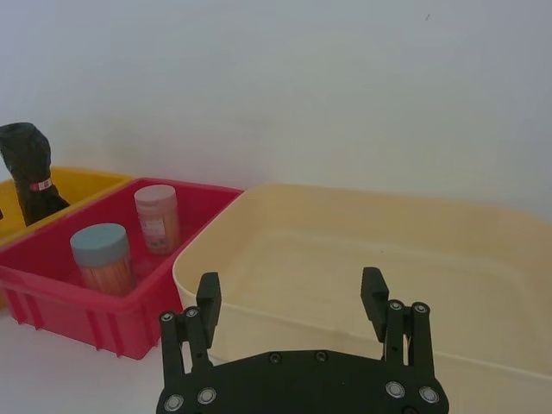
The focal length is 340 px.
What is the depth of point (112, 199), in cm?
45.7
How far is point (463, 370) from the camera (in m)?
0.197
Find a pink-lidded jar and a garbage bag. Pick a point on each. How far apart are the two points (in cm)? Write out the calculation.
Pink-lidded jar: at (156, 200), depth ≈ 40.9 cm
Garbage bag: at (23, 147), depth ≈ 39.9 cm
Offset across the image ≈ 16.9 cm
Depth offset = 40.9 − 39.9 = 1.0 cm
Total distance = √(offset across the image² + depth offset²) = √(16.9² + 1.0²) = 16.9 cm
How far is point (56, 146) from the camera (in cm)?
56.9
